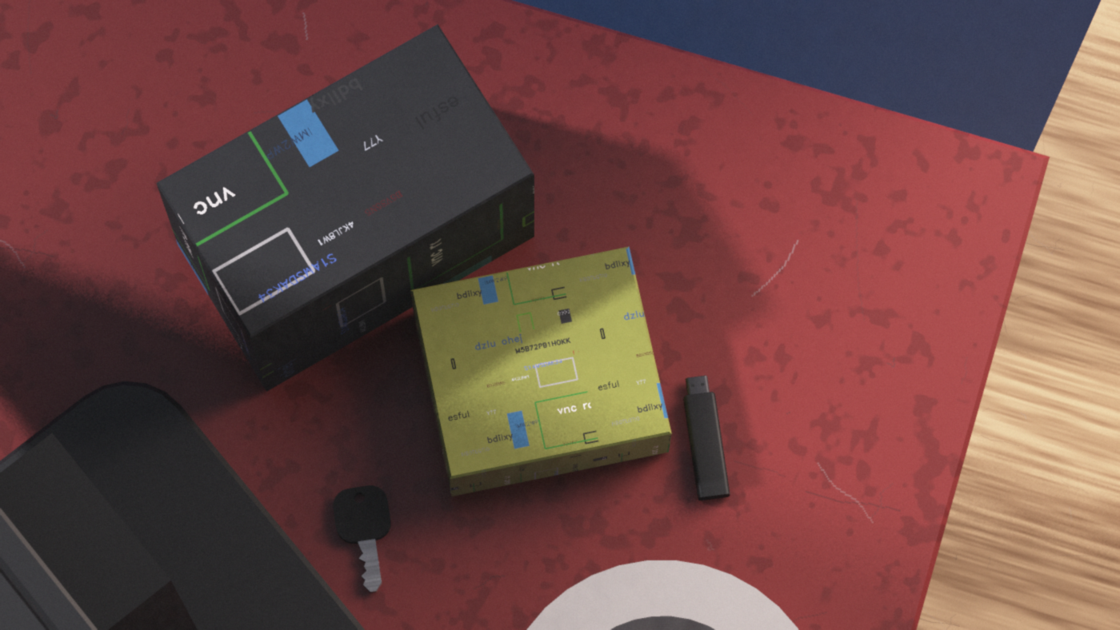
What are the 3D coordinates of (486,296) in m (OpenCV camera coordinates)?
(-0.027, -0.007, 1.202)

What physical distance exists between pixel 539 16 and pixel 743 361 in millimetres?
158

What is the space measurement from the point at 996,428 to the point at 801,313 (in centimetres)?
69.5

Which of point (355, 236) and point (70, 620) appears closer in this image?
point (70, 620)

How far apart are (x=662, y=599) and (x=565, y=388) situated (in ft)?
0.296

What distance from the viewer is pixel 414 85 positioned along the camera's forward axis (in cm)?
117.6

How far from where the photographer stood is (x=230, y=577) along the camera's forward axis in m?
1.192

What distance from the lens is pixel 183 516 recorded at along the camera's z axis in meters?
1.199

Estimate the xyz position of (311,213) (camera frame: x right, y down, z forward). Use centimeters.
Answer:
(-8.8, -3.6, 116.3)

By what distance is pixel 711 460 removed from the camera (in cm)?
121.0

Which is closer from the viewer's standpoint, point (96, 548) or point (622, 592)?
point (96, 548)

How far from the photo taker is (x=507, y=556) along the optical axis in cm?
120.6

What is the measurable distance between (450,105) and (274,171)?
0.067 meters

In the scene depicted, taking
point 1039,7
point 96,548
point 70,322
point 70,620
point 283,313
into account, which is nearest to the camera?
point 70,620

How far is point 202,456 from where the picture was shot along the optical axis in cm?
120.5

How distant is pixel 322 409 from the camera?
1.221 metres

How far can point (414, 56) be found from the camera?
3.869 feet
